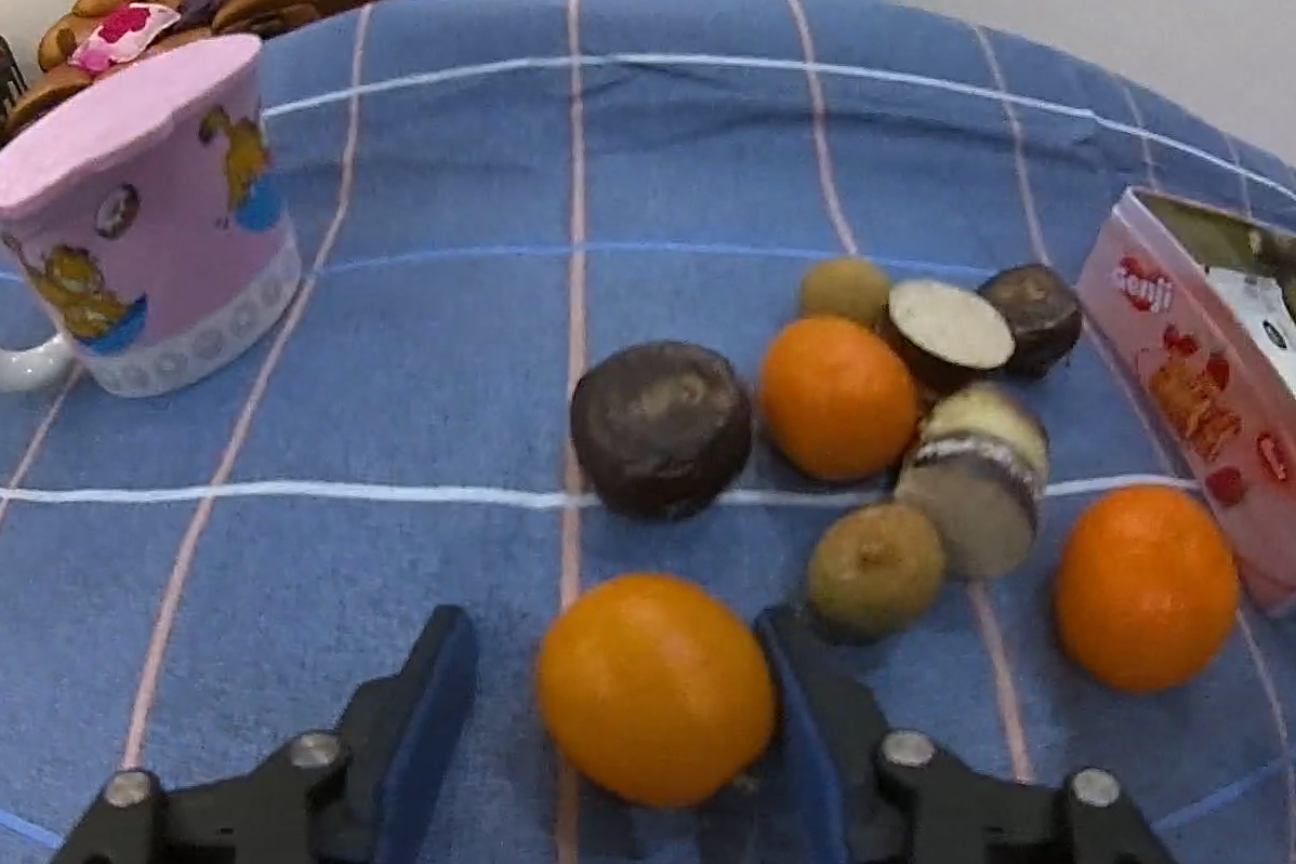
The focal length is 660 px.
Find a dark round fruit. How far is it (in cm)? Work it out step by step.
Position in the image: (661, 429)
Edges: (570, 439), (752, 421)
Apparent span = √((752 − 570)² + (439 − 421)²) = 183 px
True span ≈ 3.7 cm
Distance from the camera = focal length × true span ÷ apparent span = 660 × 3.7 ÷ 183 = 13.3 cm
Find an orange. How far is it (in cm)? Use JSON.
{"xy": [652, 687], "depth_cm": 9.1}
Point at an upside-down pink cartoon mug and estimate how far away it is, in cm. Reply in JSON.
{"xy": [143, 236], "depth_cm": 13.2}
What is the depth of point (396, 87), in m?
0.225
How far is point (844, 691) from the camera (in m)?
0.090
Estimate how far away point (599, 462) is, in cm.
13.0
